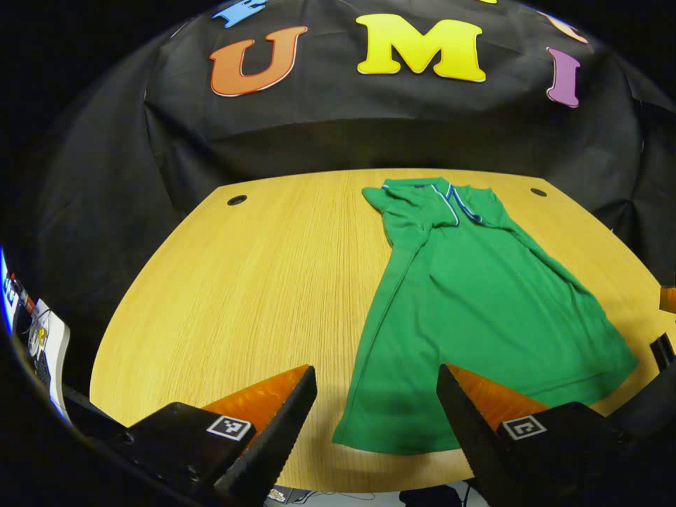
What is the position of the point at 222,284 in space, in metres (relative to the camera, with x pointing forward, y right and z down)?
(0.278, -0.161, 0.046)

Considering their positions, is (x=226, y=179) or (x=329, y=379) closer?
(x=329, y=379)

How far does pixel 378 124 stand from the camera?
476 mm

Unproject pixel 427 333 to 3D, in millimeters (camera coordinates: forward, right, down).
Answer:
(190, 83, 87)

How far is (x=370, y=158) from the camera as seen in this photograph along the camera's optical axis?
0.55 metres

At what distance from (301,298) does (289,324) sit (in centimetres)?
3.7

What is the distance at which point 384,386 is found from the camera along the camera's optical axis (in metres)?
0.16

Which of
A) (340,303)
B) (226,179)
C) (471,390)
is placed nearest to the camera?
(471,390)

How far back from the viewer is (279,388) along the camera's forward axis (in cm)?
9.5

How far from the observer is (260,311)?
24.0cm

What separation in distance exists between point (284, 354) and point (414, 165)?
0.58m

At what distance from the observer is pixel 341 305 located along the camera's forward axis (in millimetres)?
235

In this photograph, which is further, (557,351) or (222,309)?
(222,309)

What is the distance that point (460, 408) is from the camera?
2.78 inches

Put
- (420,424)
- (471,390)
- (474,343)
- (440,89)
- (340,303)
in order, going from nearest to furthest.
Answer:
(471,390), (420,424), (474,343), (340,303), (440,89)

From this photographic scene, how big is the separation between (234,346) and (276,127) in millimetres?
560

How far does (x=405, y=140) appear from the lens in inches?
19.61

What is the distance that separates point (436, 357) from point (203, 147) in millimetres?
761

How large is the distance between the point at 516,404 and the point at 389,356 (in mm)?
131

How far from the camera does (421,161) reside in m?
0.54

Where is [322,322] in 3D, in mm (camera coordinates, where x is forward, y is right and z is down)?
(222, -17, 80)

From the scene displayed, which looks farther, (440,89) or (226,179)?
(226,179)

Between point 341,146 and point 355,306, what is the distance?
18.98 inches
